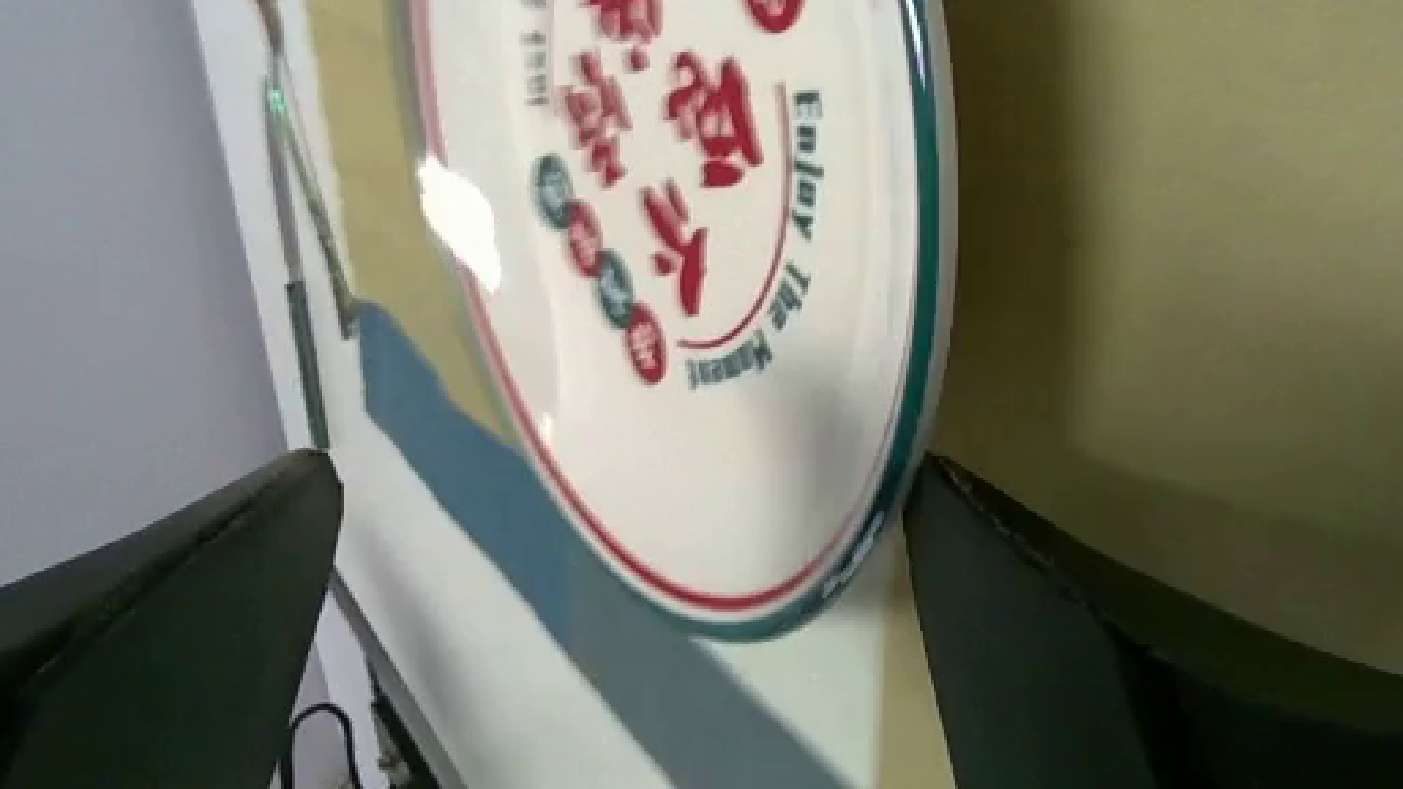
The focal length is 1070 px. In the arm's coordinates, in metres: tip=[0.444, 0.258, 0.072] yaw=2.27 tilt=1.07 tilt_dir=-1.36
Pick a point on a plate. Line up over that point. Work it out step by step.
Plate: at (667, 146)
Where the gripper would land: (866, 393)
Gap right in the image: about -0.065 m
Gap up in the image: about 0.025 m
Image right, in the arm's axes = (cos(yaw), sin(yaw)) = (cos(2.27), sin(2.27)) = (-0.644, 0.765)
Image up, in the arm's axes = (-sin(yaw), cos(yaw)) = (-0.765, -0.644)
Move = gap right * image right + gap up * image up = -0.065 * (-0.644, 0.765) + 0.025 * (-0.765, -0.644) = (0.023, -0.066) m
New position = tip + move = (0.444, 0.258) + (0.023, -0.066) = (0.467, 0.192) m
Distance to move = sqrt(0.023^2 + (-0.066)^2) = 0.070 m
Lined up before the move (within 0.02 m)? 0.070 >= 0.02, so no
